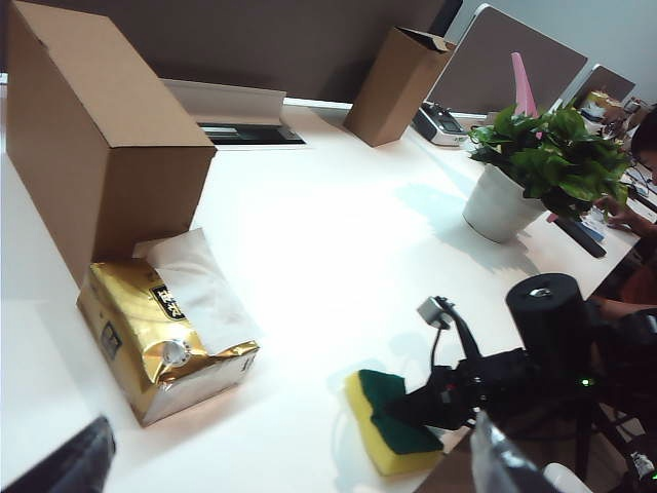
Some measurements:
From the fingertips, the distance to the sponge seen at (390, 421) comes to 406 millimeters.
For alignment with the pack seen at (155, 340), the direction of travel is left.
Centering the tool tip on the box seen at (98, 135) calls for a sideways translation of 175 millimeters left.
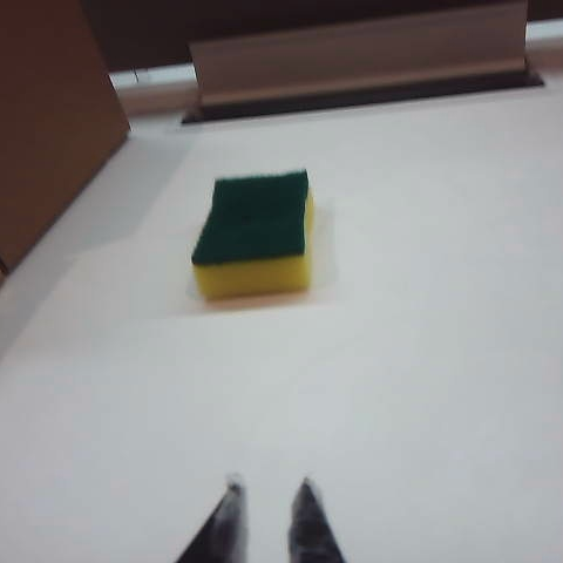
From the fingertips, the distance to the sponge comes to 251 millimeters.
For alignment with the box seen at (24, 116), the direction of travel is left.
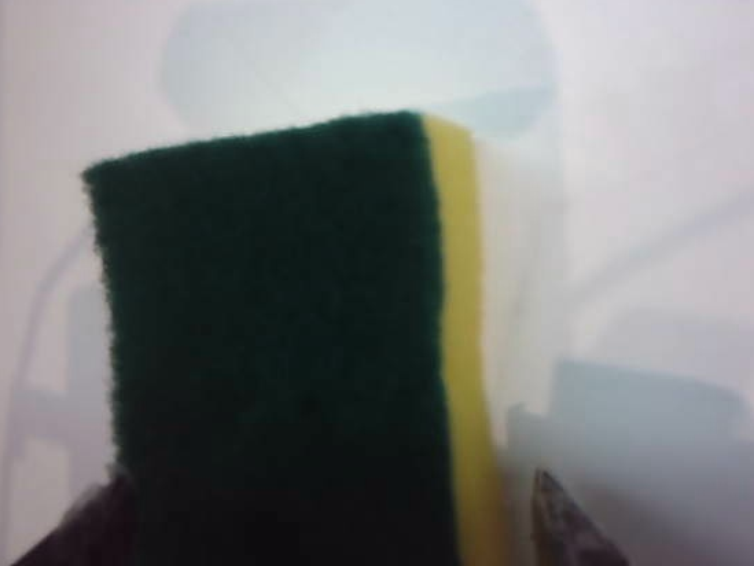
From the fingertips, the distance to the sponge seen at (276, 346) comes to 29 millimeters.
